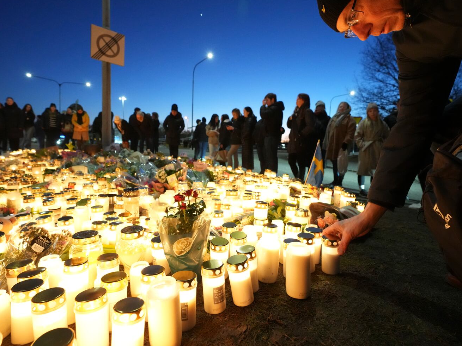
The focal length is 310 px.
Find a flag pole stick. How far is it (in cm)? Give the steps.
Location: (311, 160)
Endpoints: (305, 183), (319, 139)
Apparent span = sqrt((319 - 305)^2 + (183 - 139)^2) = 46 px
Physical span ≈ 44.0 cm
Distance = focal length * physical span / apparent span = 310 * 44.0 / 46 = 296.5 cm
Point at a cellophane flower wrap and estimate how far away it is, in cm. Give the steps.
Location: (185, 232)
Endpoints: (182, 269), (190, 189)
Apparent span = sqrt((190 - 182)^2 + (269 - 189)^2) = 80 px
Physical span ≈ 26.3 cm
Distance = focal length * physical span / apparent span = 310 * 26.3 / 80 = 101.9 cm
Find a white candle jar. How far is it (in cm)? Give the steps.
Location: (74, 282)
Endpoints: (68, 324), (78, 257)
Apparent span = sqrt((78 - 68)^2 + (324 - 257)^2) = 68 px
Physical span ≈ 19.3 cm
Distance = focal length * physical span / apparent span = 310 * 19.3 / 68 = 88.0 cm
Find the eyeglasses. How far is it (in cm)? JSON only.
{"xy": [353, 19], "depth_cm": 78.1}
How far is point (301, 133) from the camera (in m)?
3.209
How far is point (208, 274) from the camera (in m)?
0.914
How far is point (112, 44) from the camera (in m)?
4.235
